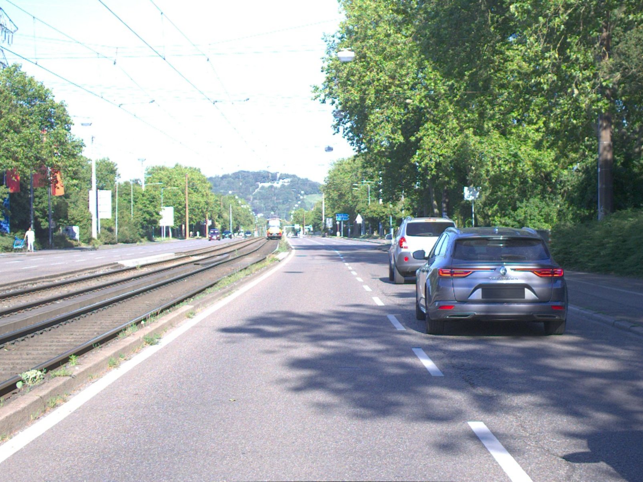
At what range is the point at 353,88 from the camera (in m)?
76.9

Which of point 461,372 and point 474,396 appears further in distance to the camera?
point 461,372

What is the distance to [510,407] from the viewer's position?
11.3 metres

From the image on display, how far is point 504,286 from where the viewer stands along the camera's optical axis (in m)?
16.8

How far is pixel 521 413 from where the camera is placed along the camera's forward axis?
431 inches

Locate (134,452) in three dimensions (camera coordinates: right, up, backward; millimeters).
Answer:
(-1238, -1390, -9155)

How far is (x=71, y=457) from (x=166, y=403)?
8.51 feet

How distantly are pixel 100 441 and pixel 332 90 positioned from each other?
6925 cm

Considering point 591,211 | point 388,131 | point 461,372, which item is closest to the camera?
point 461,372

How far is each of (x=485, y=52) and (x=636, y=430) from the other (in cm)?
4017

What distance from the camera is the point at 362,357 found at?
1542cm

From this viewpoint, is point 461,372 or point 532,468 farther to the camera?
point 461,372

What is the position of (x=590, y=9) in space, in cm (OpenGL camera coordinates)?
(647, 553, -3302)

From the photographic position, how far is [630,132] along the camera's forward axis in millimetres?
53309

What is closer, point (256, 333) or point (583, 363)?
point (583, 363)

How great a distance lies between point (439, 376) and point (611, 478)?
5.31m

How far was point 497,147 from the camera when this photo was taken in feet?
251

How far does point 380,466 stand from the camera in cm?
861

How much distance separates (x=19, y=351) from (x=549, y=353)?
7.75 metres

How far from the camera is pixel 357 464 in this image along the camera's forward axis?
8677 millimetres

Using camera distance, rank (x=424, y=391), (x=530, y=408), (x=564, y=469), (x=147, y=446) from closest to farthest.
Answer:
(x=564, y=469)
(x=147, y=446)
(x=530, y=408)
(x=424, y=391)

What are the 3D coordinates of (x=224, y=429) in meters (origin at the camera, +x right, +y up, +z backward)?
(-0.71, -1.37, -10.07)

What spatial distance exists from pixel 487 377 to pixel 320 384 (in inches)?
69.3
